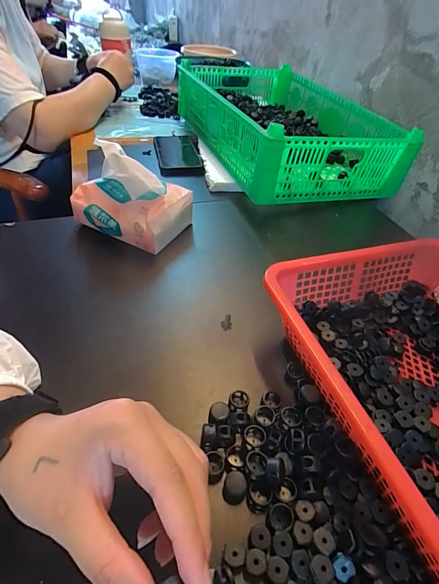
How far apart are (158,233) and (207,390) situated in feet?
0.69

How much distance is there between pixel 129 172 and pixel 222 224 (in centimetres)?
15.0

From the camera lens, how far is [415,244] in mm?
346

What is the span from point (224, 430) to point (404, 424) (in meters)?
0.14

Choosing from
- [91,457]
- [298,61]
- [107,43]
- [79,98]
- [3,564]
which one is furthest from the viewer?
[107,43]

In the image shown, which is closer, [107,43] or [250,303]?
[250,303]

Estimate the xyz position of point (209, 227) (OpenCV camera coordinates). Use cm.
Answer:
(-1.4, -9.5, 47.4)

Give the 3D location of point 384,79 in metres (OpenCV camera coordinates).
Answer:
(0.320, -0.412, 0.628)

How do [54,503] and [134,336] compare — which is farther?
[134,336]

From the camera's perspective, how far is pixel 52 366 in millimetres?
298

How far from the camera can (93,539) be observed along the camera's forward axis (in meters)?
0.14

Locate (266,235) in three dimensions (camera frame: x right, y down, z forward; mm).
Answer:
(68, -82, 469)

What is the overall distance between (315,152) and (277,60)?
2.281 ft

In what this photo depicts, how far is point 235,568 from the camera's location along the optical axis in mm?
195

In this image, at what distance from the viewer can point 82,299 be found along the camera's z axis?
1.192 ft

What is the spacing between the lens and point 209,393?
285 mm

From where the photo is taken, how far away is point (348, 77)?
707mm

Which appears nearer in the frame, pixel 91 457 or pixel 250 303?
pixel 91 457

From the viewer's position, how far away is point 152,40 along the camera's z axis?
5.390 feet

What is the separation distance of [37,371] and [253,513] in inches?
8.03

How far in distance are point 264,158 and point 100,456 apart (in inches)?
16.61

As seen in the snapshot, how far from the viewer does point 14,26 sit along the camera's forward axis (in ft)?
2.51

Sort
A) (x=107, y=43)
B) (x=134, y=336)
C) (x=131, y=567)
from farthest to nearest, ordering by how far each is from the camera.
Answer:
1. (x=107, y=43)
2. (x=134, y=336)
3. (x=131, y=567)
